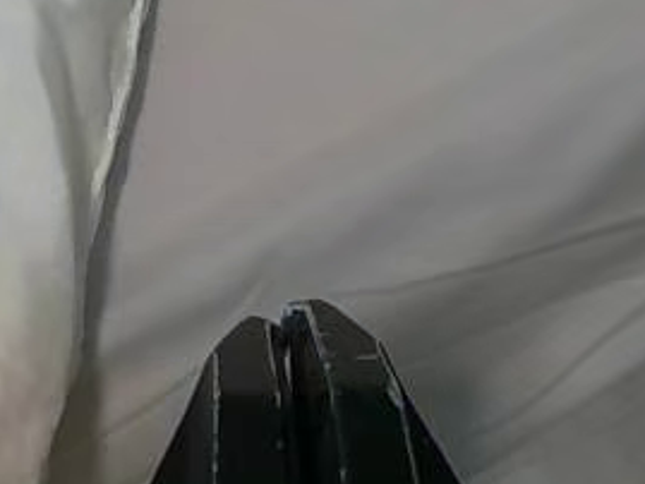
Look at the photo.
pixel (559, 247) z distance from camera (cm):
27
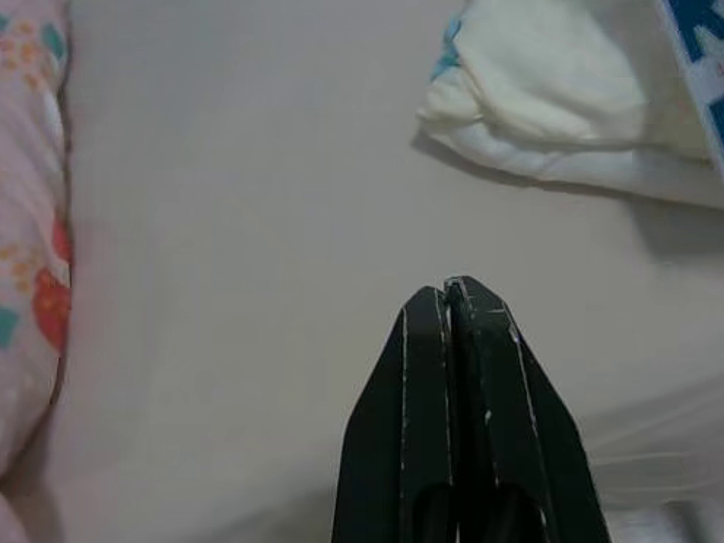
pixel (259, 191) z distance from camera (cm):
50
